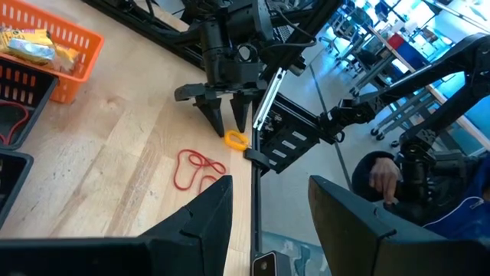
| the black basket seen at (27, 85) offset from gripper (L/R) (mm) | left: 258 |
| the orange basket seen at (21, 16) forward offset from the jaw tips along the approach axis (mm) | 258 |
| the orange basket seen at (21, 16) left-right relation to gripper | left |
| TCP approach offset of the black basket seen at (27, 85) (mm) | 184 |
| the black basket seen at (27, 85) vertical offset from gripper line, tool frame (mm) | up: 19 |
